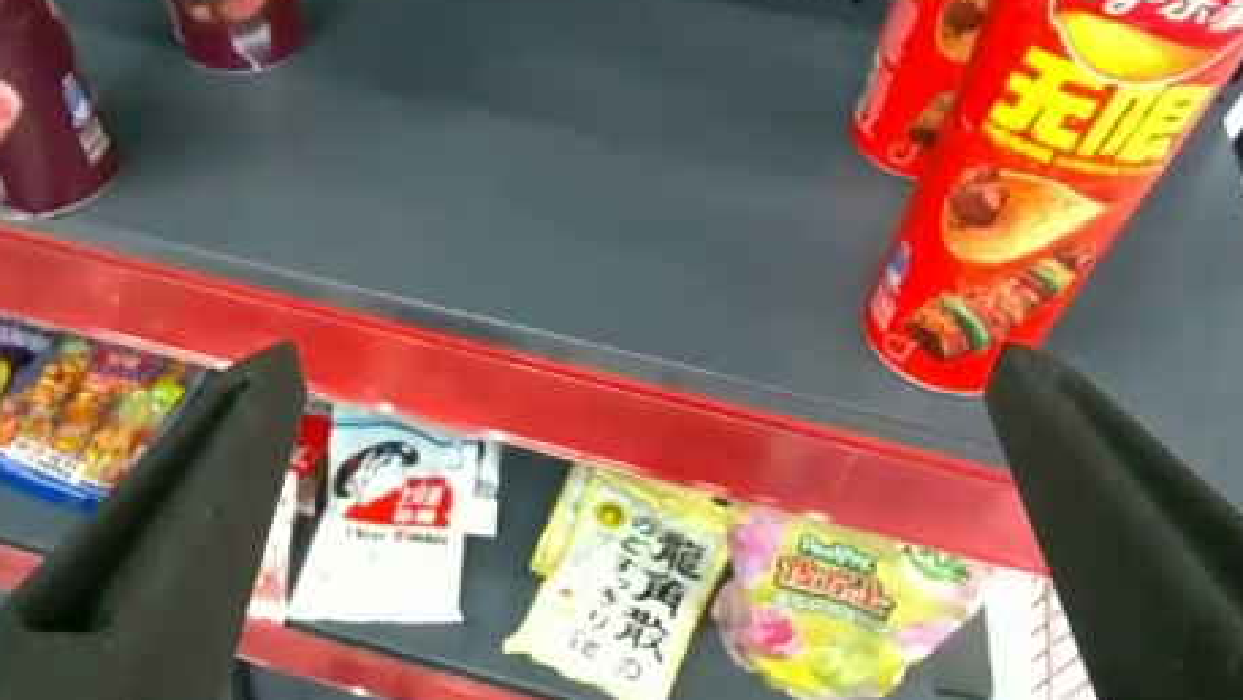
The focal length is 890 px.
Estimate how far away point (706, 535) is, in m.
0.751
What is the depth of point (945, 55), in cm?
37.8
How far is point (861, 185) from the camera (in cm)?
42.6
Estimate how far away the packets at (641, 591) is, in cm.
73.8
